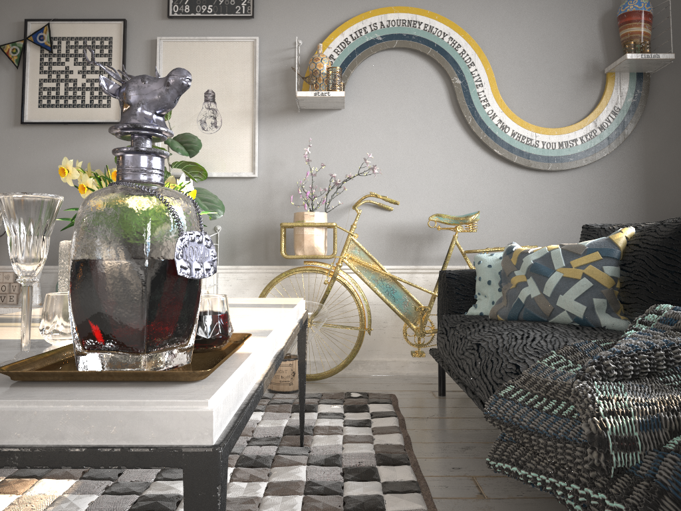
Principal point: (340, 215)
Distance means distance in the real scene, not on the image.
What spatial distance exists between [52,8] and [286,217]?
5.96ft

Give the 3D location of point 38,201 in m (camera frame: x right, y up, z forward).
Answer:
(-0.40, 0.02, 0.77)

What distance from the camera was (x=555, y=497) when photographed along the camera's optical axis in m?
1.01

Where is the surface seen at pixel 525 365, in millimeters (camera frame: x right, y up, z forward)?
(480, -391, 1531)

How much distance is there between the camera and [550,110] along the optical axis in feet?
11.0

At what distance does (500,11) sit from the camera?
3.38 m

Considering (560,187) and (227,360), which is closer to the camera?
(227,360)

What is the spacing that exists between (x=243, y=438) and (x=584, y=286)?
1.29 m

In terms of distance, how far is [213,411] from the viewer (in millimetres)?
581

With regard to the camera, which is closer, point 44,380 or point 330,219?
point 44,380

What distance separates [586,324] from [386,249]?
1444 millimetres

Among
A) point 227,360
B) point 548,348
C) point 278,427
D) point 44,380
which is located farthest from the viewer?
point 278,427

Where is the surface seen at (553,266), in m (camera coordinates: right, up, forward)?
(0.77, -0.18, 2.13)

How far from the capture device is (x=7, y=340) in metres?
1.00

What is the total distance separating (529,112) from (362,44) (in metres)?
1.03

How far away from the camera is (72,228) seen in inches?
130

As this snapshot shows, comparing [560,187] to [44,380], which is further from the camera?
[560,187]

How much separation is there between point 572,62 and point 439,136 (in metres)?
0.88

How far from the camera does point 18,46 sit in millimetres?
3337

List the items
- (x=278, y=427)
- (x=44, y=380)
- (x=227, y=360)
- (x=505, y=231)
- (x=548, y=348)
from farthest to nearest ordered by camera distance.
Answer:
(x=505, y=231), (x=278, y=427), (x=548, y=348), (x=227, y=360), (x=44, y=380)

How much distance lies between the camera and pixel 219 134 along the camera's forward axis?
3318mm

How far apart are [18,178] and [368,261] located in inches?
80.0

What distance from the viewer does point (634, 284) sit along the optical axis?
194cm
